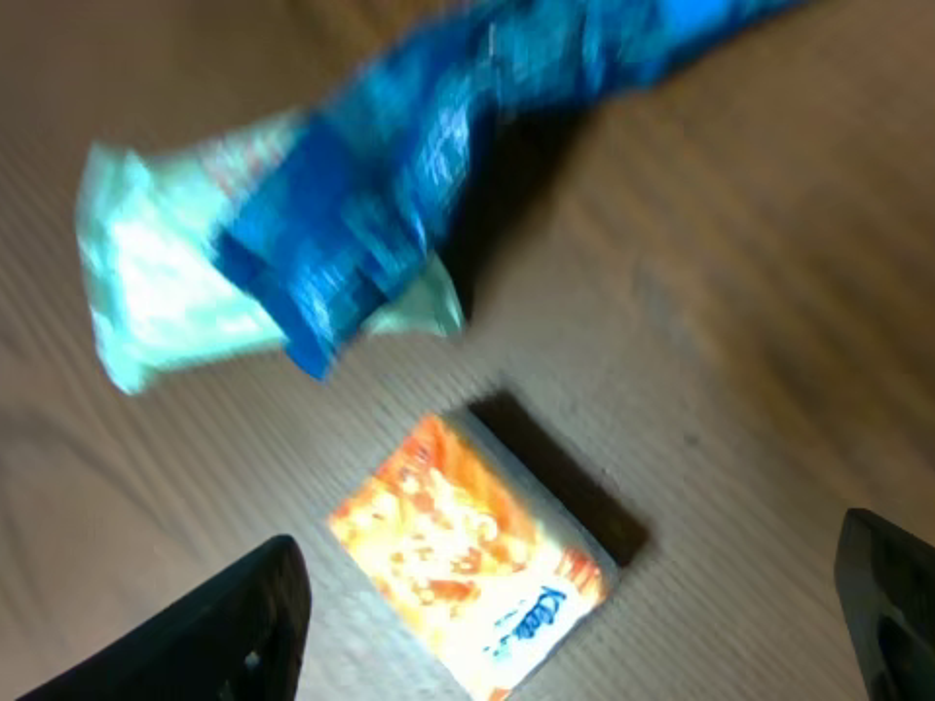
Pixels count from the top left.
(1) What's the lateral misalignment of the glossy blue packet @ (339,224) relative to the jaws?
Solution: left 5.5 cm
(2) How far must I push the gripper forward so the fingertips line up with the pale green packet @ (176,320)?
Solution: 11.3 cm
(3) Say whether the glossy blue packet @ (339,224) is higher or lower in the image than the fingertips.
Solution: higher
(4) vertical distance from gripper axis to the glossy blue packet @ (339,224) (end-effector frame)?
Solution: up 3.3 cm
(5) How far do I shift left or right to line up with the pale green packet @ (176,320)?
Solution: left 12.1 cm
